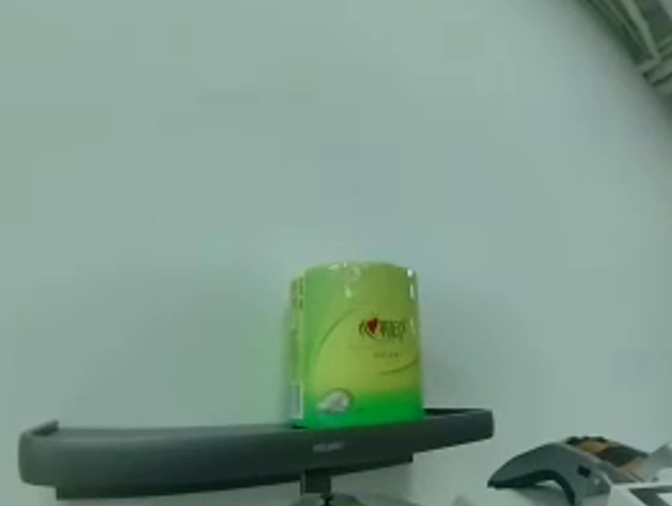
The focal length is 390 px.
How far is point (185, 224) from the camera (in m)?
0.277
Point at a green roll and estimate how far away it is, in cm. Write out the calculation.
Location: (357, 345)
Edge pixels: (288, 344), (419, 344)
Span in pixels = 419 - 288 = 131 px
Real span: about 8.5 cm
Depth = focal length * real span / span in pixels = 390 * 8.5 / 131 = 25.3 cm
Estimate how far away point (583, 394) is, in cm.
49.9
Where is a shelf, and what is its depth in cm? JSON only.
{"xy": [244, 453], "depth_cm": 17.0}
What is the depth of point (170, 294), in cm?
26.2
